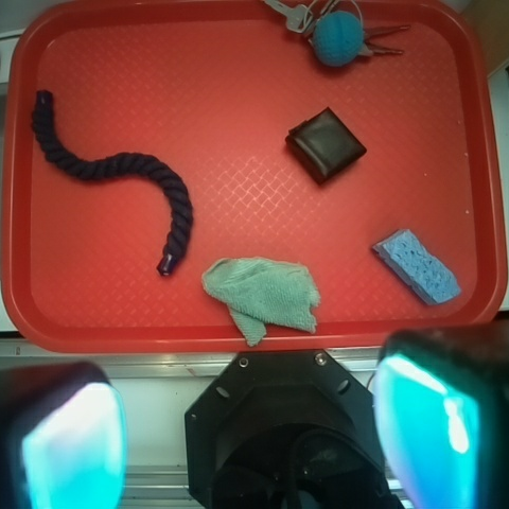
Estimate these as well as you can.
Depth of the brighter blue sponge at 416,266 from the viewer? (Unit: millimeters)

266

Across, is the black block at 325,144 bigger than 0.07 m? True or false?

False.

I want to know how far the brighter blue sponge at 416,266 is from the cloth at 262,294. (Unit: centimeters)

12.1

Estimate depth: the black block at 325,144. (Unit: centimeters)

26.5

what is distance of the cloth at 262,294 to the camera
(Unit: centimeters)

25.4

